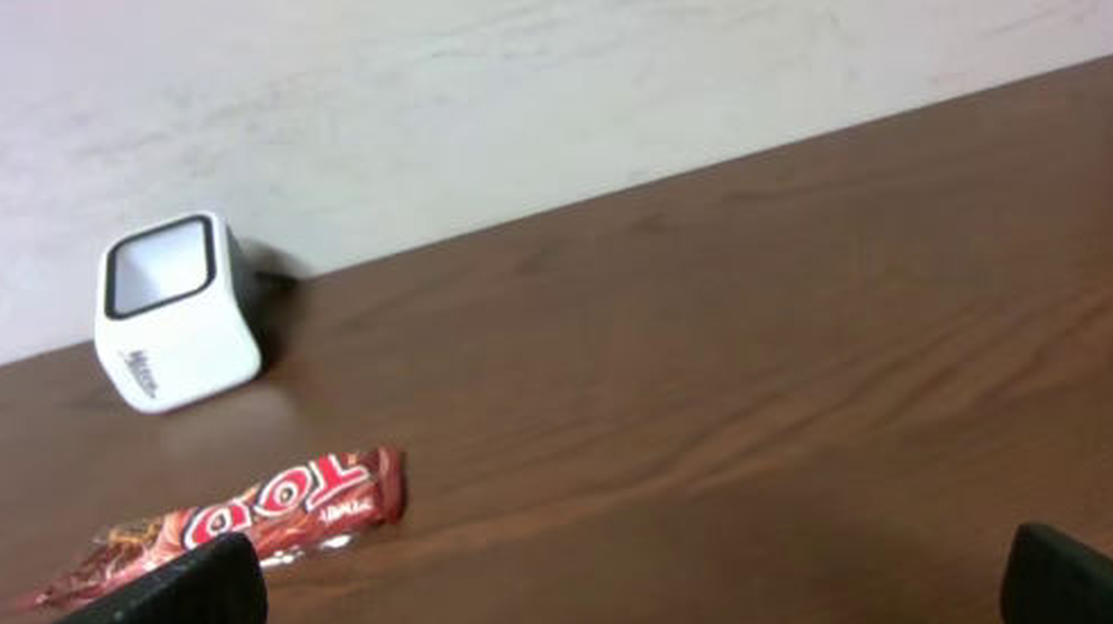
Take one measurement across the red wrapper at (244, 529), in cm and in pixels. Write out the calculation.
Actual size ≈ 18.9 cm
Opposite edges: (34, 600), (401, 477)
Size in the image = √((401 - 34)² + (600 - 477)²) = 387 px
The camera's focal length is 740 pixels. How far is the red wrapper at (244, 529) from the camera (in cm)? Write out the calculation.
Depth = focal length × actual size / size in the image = 740 × 18.9 / 387 = 36.1 cm
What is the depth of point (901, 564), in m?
0.27
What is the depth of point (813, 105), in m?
0.60
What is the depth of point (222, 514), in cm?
34.2
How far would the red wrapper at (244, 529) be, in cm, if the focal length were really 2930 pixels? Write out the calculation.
Depth = focal length × actual size / size in the image = 2930 × 18.9 / 387 = 143.1 cm
